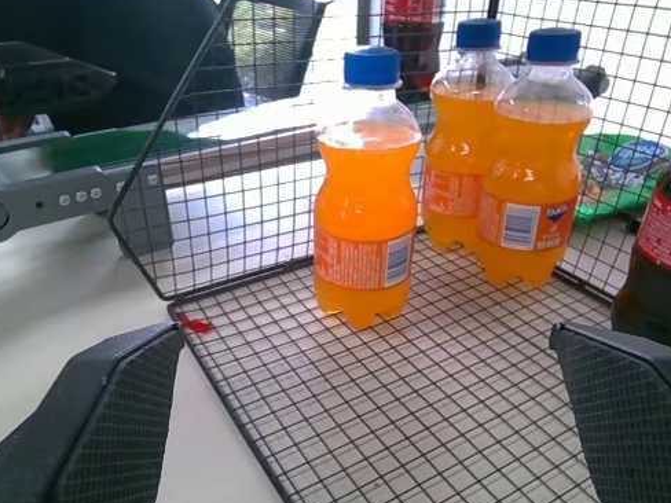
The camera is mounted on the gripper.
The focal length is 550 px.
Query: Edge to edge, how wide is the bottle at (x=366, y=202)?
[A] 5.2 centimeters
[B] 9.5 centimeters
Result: A
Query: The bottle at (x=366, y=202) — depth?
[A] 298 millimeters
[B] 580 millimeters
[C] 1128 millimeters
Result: A
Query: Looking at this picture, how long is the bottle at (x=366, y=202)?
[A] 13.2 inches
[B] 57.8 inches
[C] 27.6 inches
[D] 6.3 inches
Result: D
